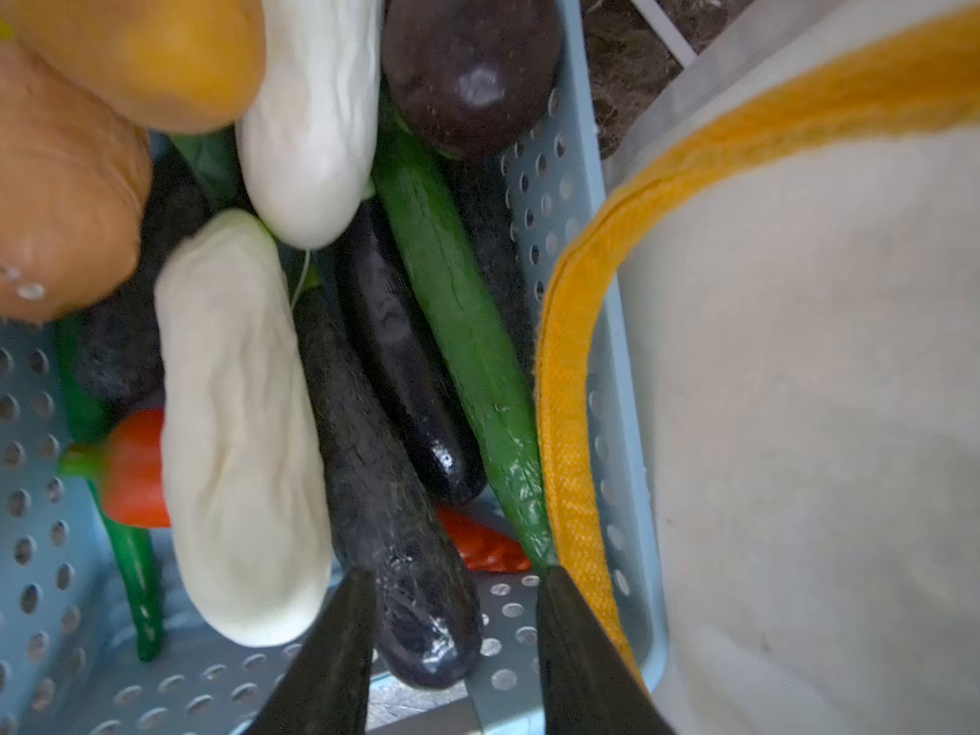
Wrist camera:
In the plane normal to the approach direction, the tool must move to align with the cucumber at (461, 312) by 0.5 cm right and 2.6 cm up.
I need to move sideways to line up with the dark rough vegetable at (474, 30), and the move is 0.8 cm right.
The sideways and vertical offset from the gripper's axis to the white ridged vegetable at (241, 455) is 5.8 cm left and 0.9 cm up.
